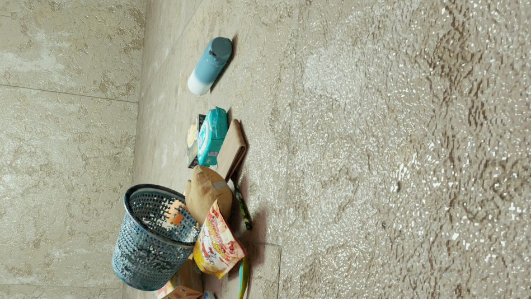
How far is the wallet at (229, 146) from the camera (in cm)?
111.9
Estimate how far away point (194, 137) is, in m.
1.35
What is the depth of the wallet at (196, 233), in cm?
136.9
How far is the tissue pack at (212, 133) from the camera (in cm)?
124.0
